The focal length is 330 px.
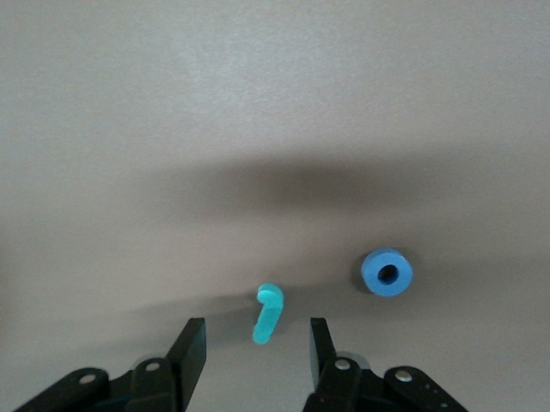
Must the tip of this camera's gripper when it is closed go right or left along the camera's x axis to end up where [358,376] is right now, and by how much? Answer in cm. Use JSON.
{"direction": "right", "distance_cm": 3.7}

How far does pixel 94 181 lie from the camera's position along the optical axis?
17.0 centimetres

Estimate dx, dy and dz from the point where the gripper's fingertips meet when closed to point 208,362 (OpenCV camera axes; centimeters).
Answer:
(-3.1, 2.8, 3.1)

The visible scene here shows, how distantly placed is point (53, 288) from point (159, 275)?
0.202 feet

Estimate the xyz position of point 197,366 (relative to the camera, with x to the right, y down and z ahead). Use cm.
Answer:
(-3.6, 7.0, 14.8)

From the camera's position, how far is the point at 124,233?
17.7 cm

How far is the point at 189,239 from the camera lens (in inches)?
6.97

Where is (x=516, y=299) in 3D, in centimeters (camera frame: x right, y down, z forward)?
(13.1, 4.9, 18.2)

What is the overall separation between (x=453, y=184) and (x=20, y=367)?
0.878ft

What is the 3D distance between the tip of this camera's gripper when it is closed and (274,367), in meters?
0.045

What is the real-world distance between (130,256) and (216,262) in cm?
4.7

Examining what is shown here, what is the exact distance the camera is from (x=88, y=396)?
99mm

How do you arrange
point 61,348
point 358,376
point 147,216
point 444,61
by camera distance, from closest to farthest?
point 358,376
point 444,61
point 147,216
point 61,348

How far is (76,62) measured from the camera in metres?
0.156

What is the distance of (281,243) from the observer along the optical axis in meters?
0.177

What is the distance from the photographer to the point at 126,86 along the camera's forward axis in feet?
0.521

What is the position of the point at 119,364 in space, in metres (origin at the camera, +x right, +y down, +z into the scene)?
(-0.094, 0.092, 0.197)

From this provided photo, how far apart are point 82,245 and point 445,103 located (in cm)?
20.0

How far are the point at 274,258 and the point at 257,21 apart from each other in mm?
116

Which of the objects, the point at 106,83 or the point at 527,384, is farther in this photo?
the point at 527,384

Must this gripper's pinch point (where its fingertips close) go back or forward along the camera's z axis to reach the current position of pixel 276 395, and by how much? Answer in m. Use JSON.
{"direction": "forward", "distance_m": 0.036}

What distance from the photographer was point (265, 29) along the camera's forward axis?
0.151 m

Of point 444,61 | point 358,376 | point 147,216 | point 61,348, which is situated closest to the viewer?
point 358,376

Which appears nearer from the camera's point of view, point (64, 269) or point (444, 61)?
point (444, 61)

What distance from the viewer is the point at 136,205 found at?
0.173 meters

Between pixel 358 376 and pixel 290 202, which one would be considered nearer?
pixel 358 376

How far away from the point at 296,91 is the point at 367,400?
13.0 centimetres
